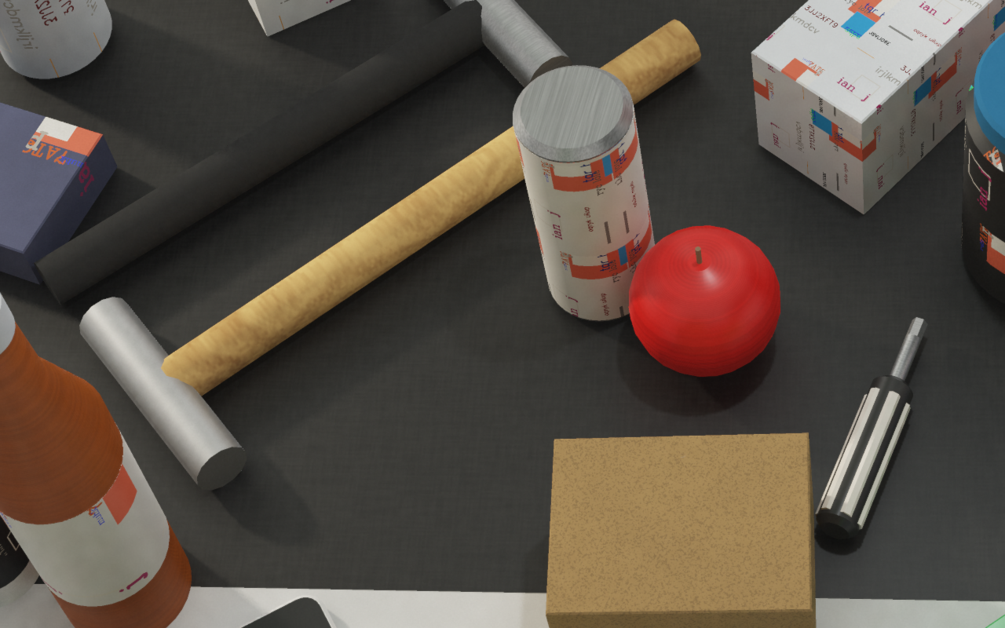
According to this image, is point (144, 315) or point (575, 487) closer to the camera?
point (575, 487)

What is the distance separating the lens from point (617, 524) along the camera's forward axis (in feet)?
3.281

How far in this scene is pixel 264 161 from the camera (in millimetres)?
1194

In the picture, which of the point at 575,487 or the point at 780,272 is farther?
the point at 780,272

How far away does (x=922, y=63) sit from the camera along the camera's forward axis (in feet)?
3.620

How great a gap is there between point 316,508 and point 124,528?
0.118 metres

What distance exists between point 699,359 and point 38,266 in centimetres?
33.2

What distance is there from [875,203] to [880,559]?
0.629 feet

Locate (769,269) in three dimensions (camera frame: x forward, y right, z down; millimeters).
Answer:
(1083, 120, -20)

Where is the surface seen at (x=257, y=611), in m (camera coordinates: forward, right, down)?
(1.078, -0.110, 0.134)

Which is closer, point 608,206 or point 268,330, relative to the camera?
point 608,206

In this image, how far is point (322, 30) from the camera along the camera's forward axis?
126.3cm

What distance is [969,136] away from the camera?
1041 mm

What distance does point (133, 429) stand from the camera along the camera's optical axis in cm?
114.1

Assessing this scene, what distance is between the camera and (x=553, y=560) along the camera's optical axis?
99.5 centimetres

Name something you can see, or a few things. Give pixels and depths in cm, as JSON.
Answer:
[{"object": "screwdriver", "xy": [869, 445], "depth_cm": 105.7}, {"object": "hammer", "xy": [323, 284], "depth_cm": 114.3}]

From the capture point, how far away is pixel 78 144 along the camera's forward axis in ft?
3.955

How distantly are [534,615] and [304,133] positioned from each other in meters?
0.288
